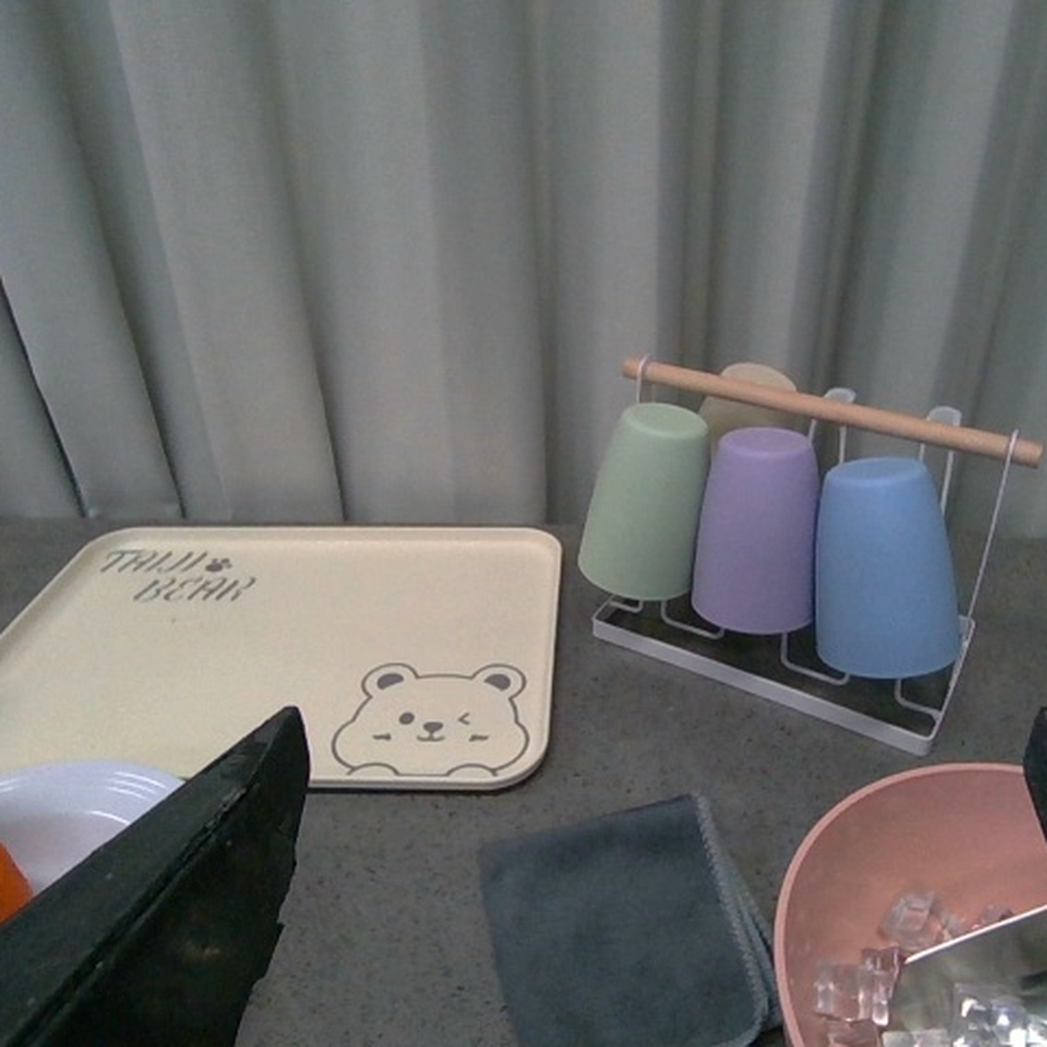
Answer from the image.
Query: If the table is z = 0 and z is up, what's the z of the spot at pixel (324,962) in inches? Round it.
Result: 0 inches
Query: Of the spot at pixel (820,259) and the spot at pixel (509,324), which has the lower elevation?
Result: the spot at pixel (509,324)
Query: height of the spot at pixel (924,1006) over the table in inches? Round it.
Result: 2 inches
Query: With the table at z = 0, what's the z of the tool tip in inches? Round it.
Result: 12 inches
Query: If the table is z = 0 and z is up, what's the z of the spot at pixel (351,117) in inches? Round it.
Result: 13 inches
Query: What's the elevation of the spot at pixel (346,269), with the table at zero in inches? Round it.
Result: 9 inches
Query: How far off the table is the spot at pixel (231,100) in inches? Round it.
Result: 13 inches
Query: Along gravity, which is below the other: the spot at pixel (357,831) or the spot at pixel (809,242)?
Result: the spot at pixel (357,831)
